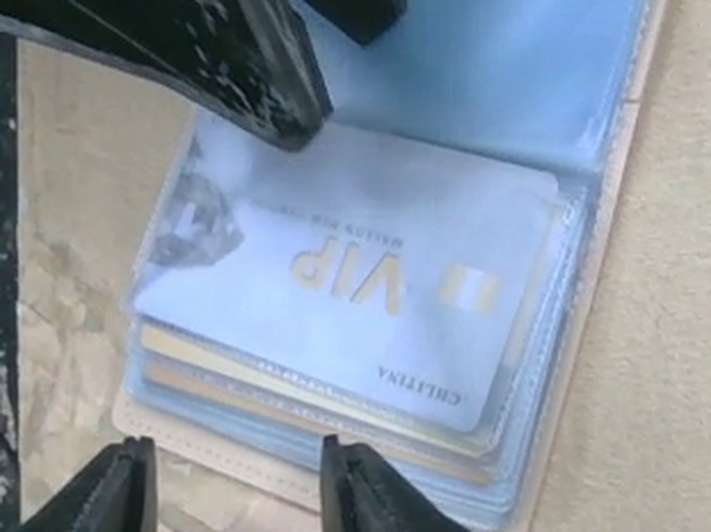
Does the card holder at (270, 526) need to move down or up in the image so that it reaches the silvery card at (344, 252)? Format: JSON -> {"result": "up"}
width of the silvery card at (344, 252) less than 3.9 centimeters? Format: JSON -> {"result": false}
